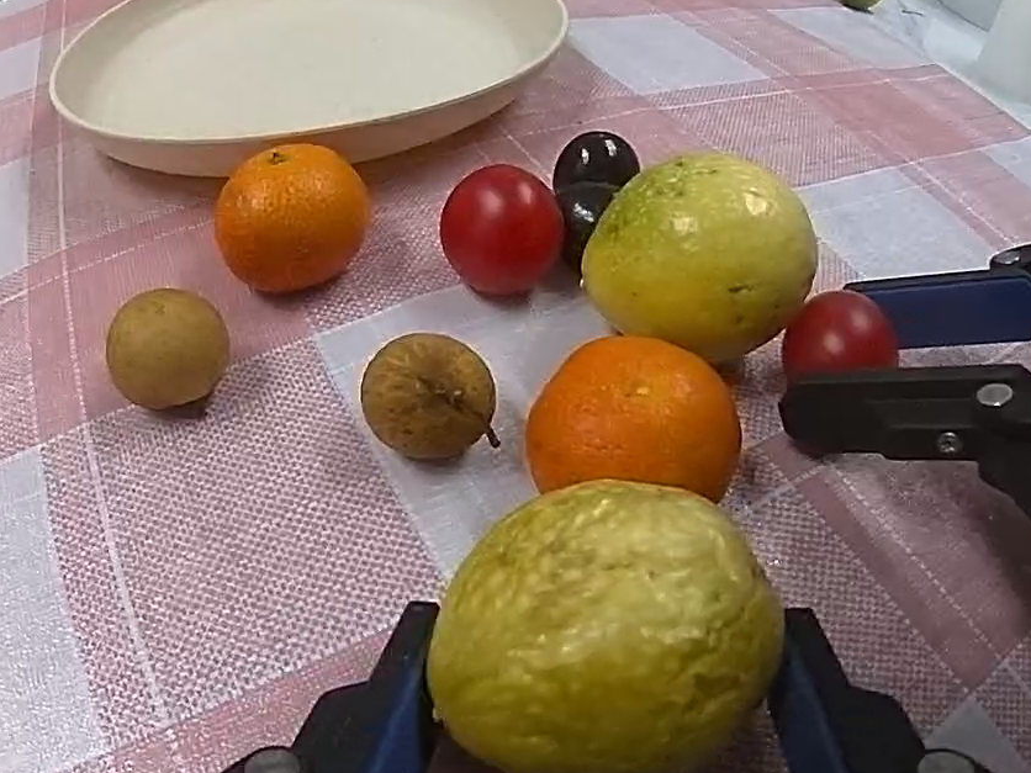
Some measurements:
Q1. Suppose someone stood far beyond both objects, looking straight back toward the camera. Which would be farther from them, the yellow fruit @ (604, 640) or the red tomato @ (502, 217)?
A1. the yellow fruit

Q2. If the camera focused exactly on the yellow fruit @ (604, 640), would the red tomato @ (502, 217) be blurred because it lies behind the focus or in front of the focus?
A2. behind the focus

